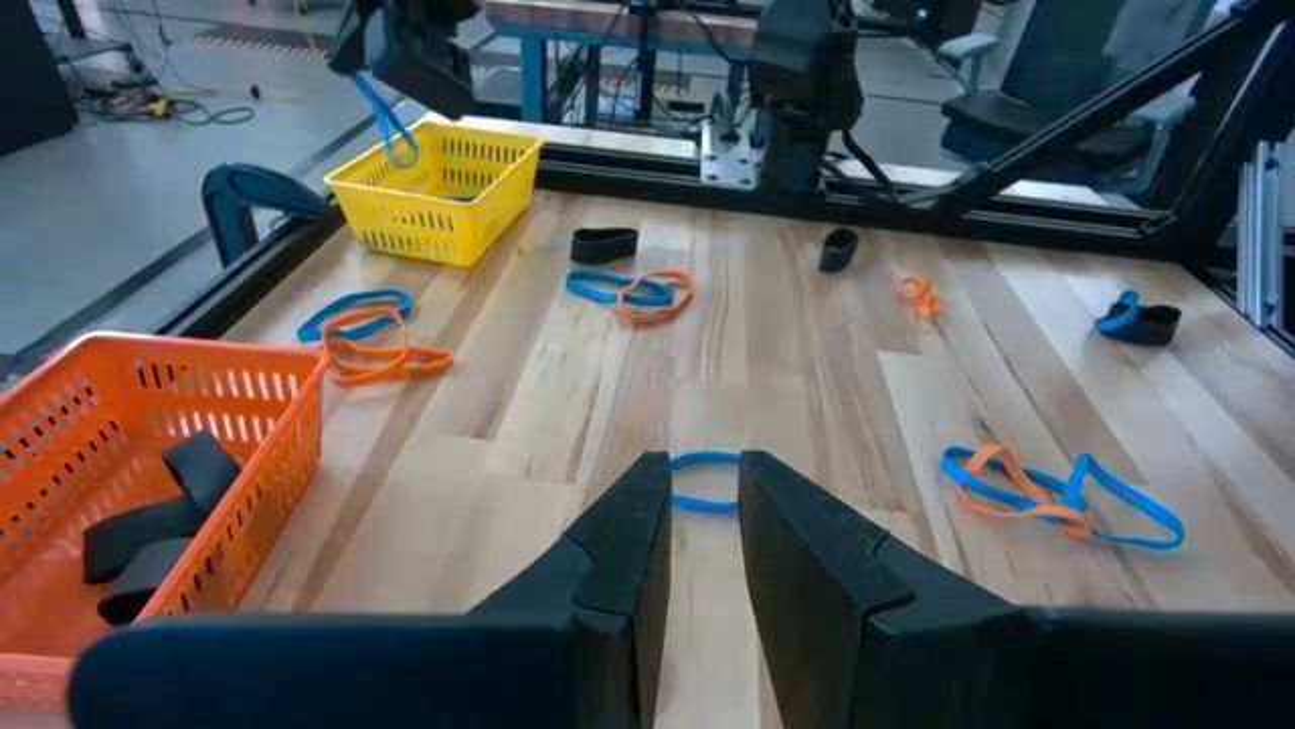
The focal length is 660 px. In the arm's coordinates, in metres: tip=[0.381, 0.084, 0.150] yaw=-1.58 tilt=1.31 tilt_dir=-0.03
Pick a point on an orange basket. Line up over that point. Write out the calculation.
Orange basket: at (132, 391)
Spot straight below the gripper: below the picture
Error right in the picture ≈ -0.246 m
Error up in the picture ≈ 0.163 m
Picture right, in the arm's axes = (cos(yaw), sin(yaw)) = (cos(-1.58), sin(-1.58)) = (-0.009, -1.000)
Picture up, in the arm's axes = (-sin(yaw), cos(yaw)) = (1.000, -0.009)
Move = error right · picture right + error up · picture up = -0.246 · (-0.009, -1.000) + 0.163 · (1.000, -0.009) = (0.165, 0.245) m
New position = tip + move = (0.381, 0.084) + (0.165, 0.245) = (0.546, 0.329) m
Distance to move = √(0.165² + 0.245²) = 0.295 m
Lined up before moving (within 0.02 m)? 0.295 ≥ 0.02, so no
